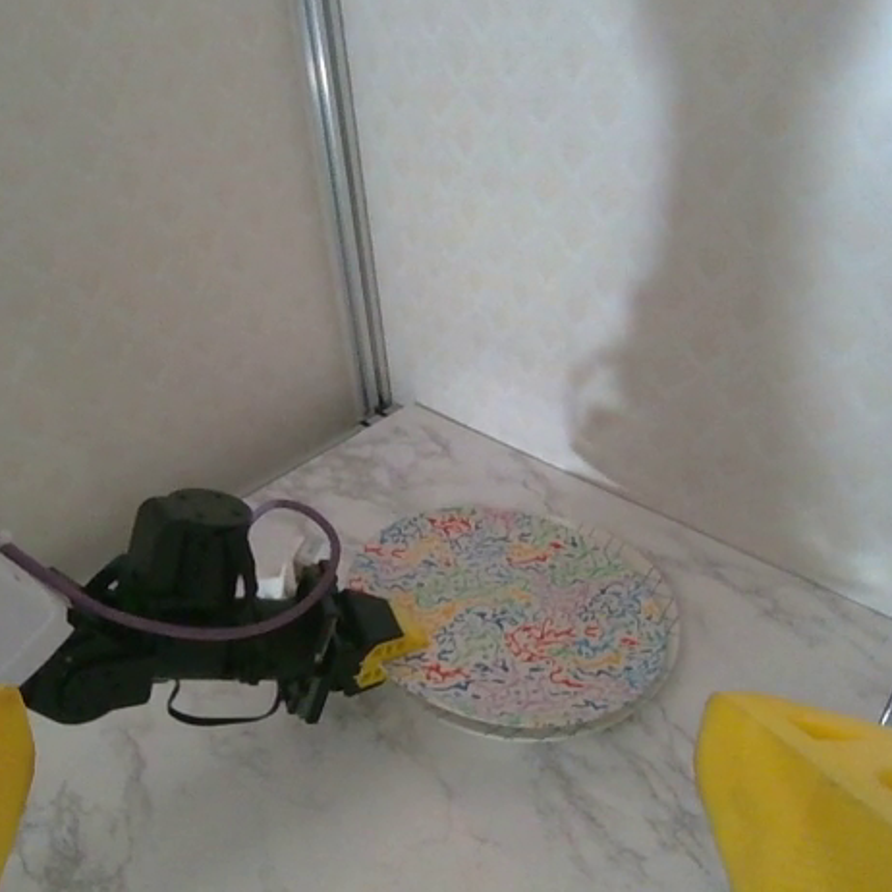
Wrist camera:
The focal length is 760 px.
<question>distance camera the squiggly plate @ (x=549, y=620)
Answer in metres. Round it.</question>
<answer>Its depth is about 0.62m.</answer>
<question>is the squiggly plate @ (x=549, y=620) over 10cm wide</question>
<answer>yes</answer>
